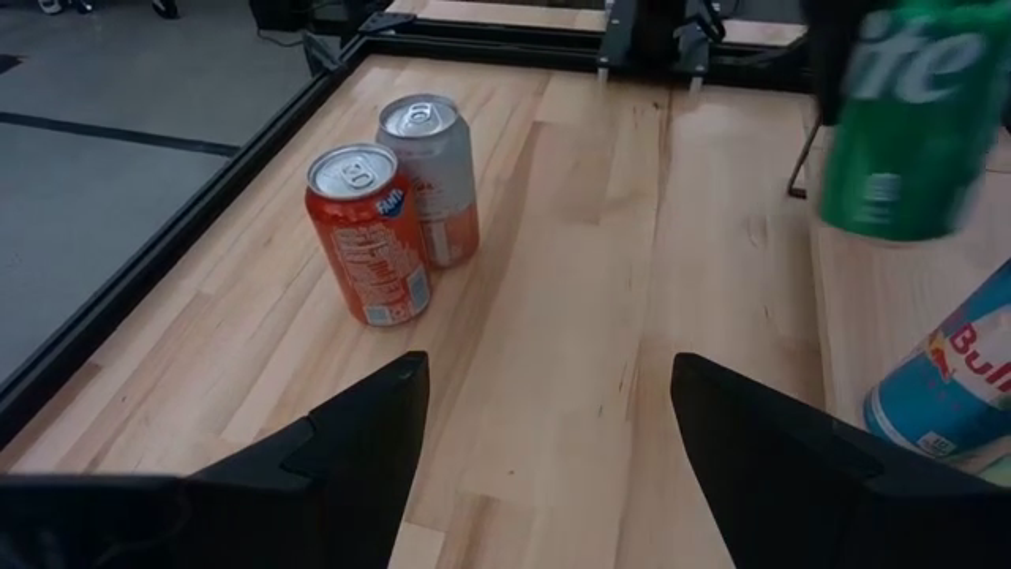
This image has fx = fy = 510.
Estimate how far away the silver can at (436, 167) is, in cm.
38.0
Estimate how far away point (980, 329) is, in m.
0.199
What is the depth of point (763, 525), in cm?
7.5
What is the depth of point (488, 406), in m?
0.334
